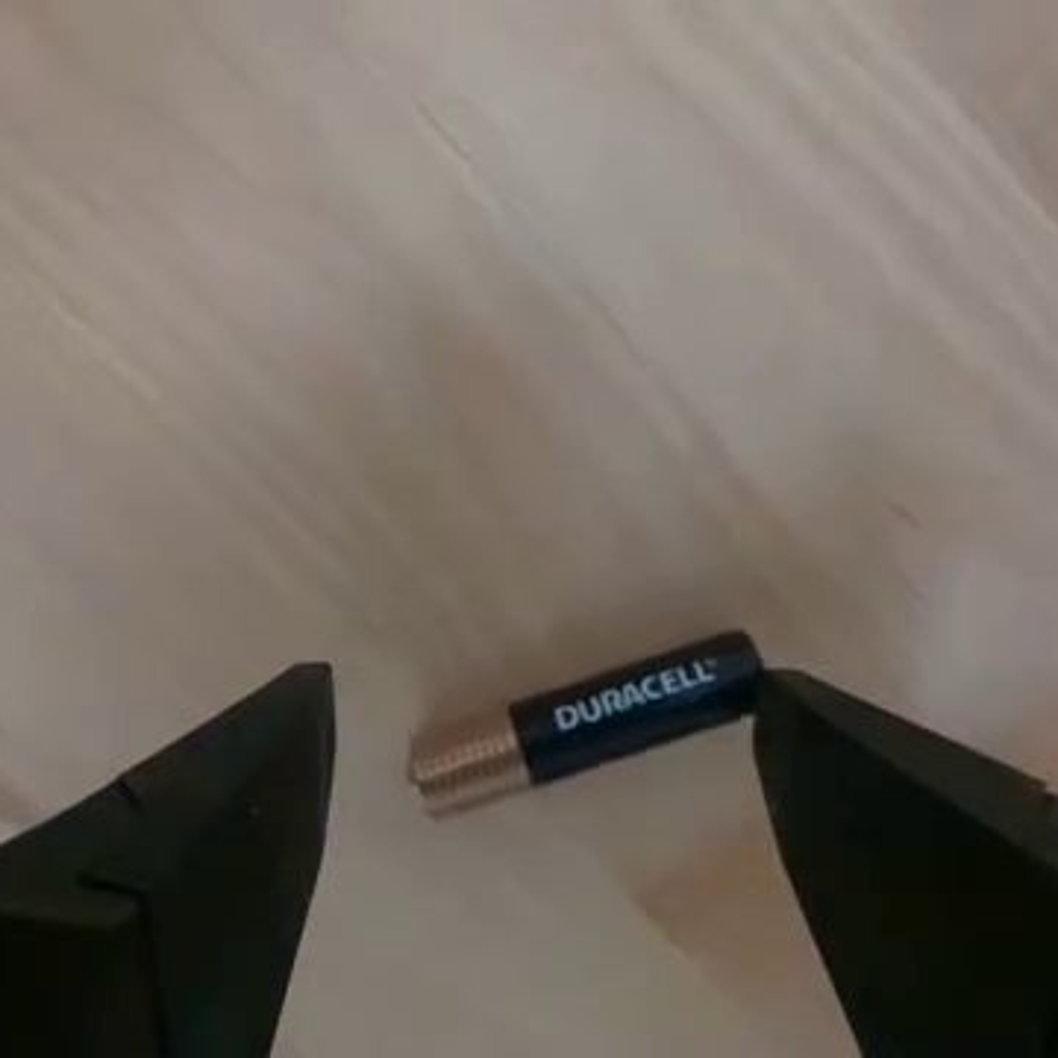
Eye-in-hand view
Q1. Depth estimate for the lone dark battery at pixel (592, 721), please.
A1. The camera is 112 mm from the lone dark battery at pixel (592, 721).

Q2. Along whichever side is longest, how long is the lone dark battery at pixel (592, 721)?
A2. Probably 44 mm.

